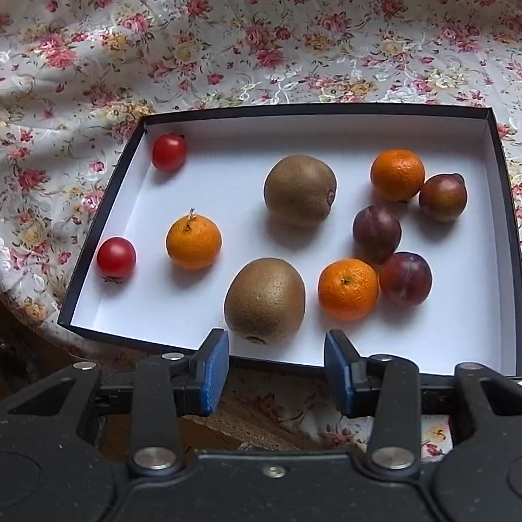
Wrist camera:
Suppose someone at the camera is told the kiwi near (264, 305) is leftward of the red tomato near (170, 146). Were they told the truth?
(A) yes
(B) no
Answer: (B)
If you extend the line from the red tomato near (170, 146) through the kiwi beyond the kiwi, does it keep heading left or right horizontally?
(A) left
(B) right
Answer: (B)
